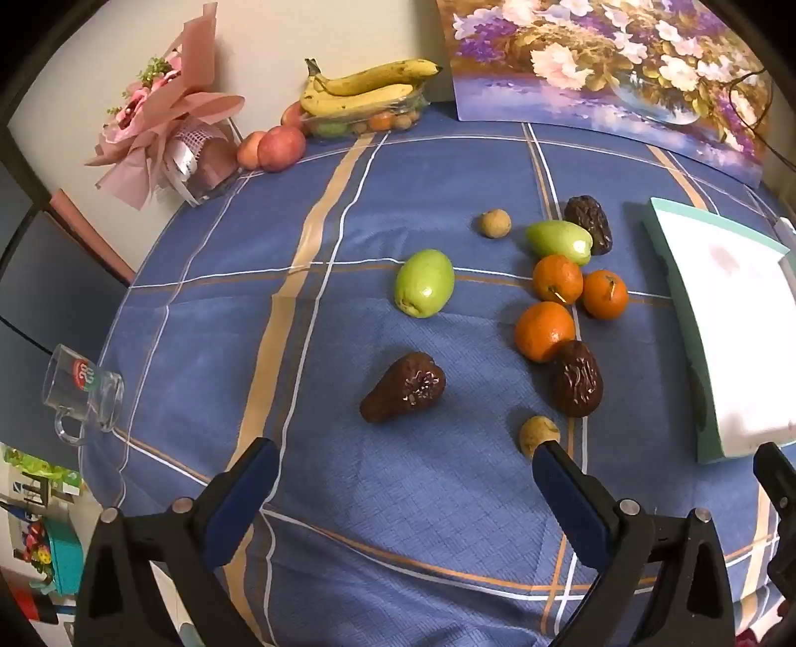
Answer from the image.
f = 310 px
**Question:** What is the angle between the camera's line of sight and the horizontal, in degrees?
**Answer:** 58°

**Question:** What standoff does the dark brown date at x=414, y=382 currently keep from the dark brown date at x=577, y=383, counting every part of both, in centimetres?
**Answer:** 6.1 cm

